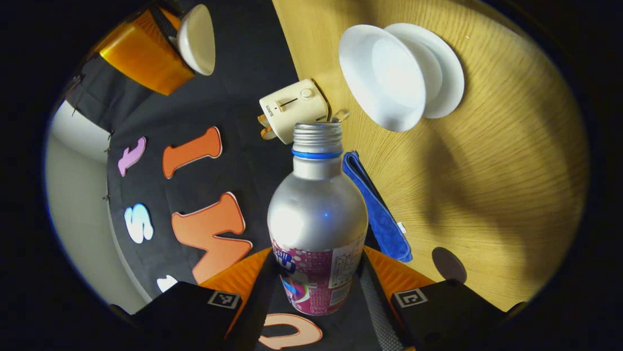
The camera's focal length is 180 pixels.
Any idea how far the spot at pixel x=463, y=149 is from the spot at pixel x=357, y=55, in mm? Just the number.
111
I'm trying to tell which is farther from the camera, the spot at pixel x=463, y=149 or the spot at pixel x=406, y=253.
spot at pixel x=406, y=253
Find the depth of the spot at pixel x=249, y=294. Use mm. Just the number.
73
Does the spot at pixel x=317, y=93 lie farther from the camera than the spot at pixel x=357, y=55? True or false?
true
